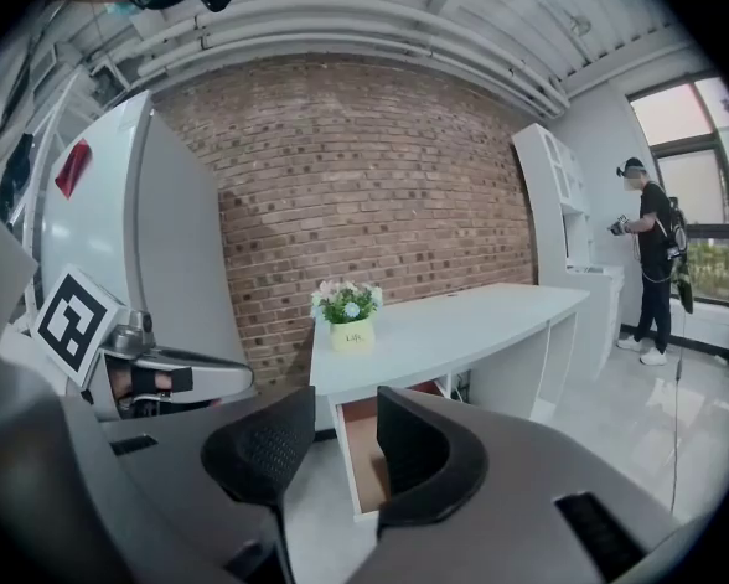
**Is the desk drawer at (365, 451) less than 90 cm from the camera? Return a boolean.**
True

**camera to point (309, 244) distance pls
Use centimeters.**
Approx. 86.5 cm.

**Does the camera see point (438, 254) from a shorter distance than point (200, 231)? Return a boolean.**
False

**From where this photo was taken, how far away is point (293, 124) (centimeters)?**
Approx. 76.7 cm.

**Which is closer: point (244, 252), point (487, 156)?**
Point (244, 252).

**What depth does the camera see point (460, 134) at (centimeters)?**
Approx. 102.3 cm.

